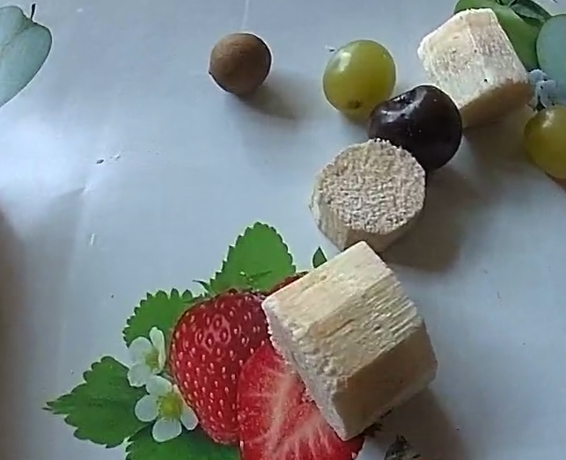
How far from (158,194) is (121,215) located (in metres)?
0.013

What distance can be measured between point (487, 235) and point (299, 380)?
73 mm

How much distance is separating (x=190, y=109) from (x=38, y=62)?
7.6 centimetres

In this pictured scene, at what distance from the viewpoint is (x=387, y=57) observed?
0.172 m

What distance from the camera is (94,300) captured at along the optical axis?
15.0cm

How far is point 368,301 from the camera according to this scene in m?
0.111

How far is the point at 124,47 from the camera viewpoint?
19.8 cm

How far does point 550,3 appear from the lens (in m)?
0.213

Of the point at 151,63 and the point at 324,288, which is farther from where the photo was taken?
the point at 151,63

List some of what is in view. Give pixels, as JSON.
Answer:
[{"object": "stem", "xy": [398, 456]}]

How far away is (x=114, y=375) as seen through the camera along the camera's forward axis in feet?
0.451

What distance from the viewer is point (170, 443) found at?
127 millimetres

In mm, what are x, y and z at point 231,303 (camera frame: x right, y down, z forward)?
(-14, 19, 148)

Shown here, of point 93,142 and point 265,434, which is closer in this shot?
point 265,434

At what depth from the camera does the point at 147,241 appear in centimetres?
15.9

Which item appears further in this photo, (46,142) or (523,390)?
(46,142)

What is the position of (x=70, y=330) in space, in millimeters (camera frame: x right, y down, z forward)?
(-61, 25, 145)

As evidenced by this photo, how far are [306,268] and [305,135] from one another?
4.9cm
